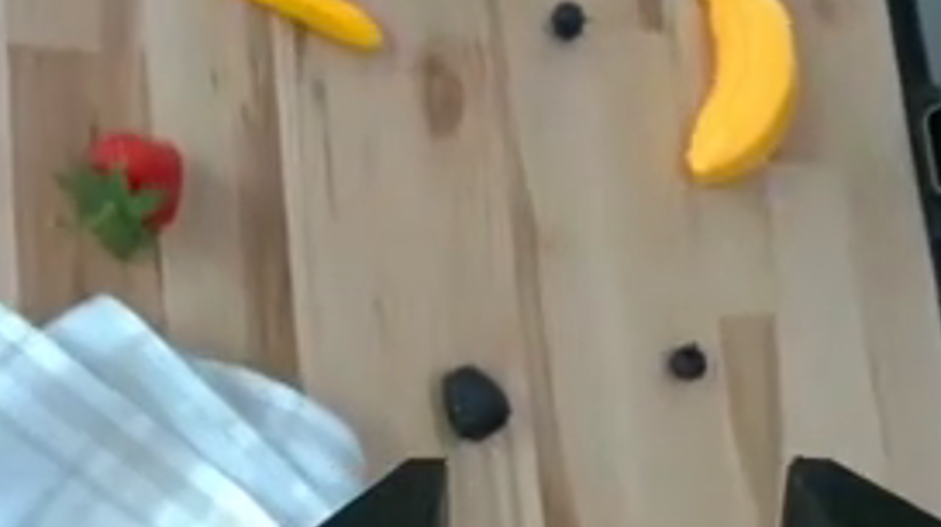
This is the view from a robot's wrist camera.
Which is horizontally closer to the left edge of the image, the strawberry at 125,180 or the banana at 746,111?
the strawberry

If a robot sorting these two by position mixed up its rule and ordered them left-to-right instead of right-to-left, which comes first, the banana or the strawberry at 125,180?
the strawberry

